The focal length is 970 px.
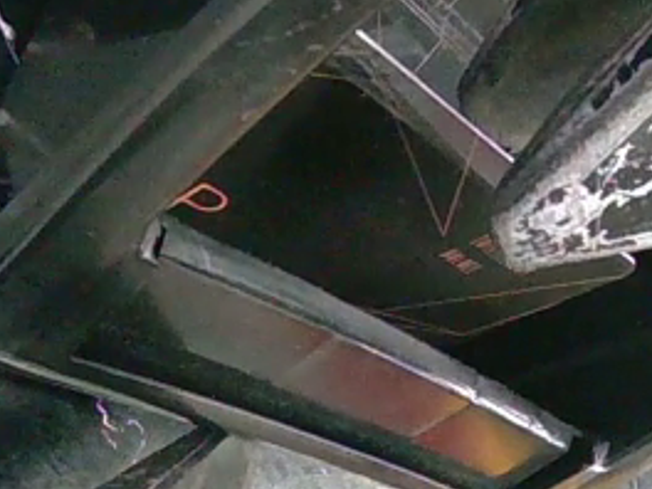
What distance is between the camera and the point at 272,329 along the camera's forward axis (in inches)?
4.68

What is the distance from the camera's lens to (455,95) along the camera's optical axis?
0.14 m

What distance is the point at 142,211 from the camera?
0.329 feet

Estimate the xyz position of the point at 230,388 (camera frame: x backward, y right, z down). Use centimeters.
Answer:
(-12.6, -1.2, 1.9)

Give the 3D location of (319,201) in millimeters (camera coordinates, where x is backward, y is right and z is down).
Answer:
(-154, -1, -7)

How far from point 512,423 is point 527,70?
0.06 meters

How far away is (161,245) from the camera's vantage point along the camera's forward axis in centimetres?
10.7

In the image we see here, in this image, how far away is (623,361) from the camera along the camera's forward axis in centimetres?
16.6

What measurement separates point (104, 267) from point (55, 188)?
0.42 inches

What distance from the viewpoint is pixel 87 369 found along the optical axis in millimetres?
117

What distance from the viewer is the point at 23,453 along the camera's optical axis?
148mm

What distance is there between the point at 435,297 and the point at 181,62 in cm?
9.3

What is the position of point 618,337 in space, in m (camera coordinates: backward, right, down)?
(-0.169, 0.053, 0.017)

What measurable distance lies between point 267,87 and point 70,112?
0.04 m

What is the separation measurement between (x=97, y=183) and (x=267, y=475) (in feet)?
0.31

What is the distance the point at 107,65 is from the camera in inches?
4.63

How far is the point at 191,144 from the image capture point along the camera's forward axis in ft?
0.31
